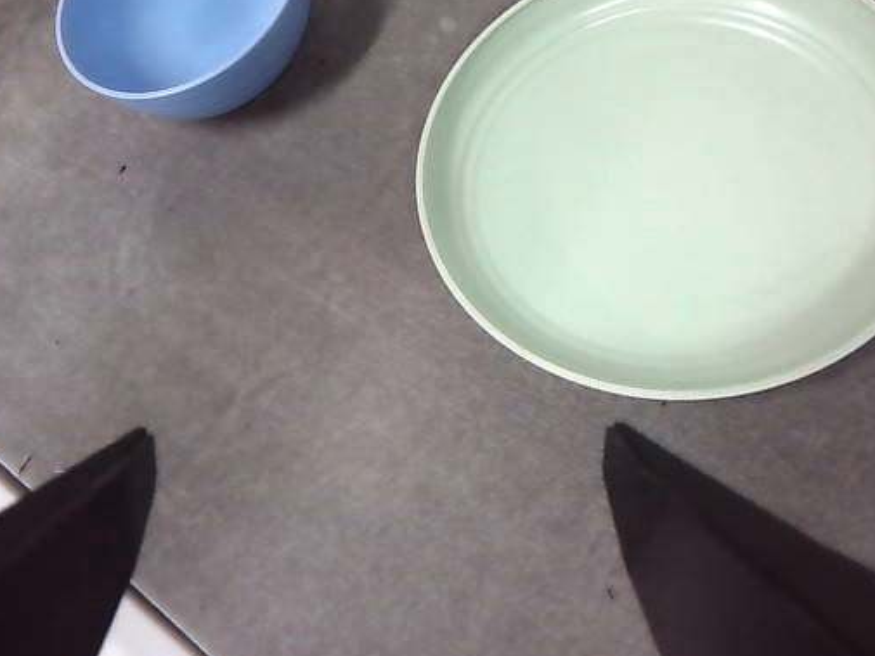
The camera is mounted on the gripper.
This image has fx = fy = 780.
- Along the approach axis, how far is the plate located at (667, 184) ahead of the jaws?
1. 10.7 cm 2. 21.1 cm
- 2. 21.1 cm
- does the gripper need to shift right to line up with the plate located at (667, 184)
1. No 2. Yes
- 2. Yes
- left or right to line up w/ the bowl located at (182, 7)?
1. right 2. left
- 2. left
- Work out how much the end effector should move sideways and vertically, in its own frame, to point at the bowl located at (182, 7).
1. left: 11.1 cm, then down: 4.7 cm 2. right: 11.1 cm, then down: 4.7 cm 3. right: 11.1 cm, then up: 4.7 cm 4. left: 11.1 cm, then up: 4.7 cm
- 4. left: 11.1 cm, then up: 4.7 cm
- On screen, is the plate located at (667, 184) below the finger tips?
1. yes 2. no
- 2. no
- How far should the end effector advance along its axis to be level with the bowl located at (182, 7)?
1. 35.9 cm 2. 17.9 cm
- 1. 35.9 cm
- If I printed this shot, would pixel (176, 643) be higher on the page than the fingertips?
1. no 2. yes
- 1. no
